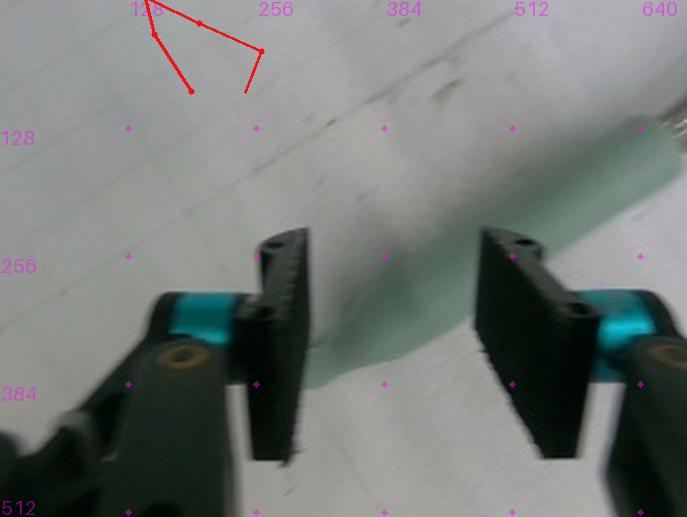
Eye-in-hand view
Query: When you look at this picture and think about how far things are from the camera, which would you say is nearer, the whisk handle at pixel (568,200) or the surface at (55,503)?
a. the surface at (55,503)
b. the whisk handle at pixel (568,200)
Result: a
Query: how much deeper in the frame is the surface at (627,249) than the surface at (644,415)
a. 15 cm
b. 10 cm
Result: b
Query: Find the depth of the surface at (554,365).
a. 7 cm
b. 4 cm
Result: a
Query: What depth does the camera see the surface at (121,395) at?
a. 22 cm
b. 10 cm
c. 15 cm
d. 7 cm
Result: d
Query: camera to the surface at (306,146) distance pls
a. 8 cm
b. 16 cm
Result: b
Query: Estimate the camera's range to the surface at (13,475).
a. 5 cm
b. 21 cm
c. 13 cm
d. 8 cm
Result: a
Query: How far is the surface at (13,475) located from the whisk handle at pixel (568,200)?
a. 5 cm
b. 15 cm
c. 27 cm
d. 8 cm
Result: b
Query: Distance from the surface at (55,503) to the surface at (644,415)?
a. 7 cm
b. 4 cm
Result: a
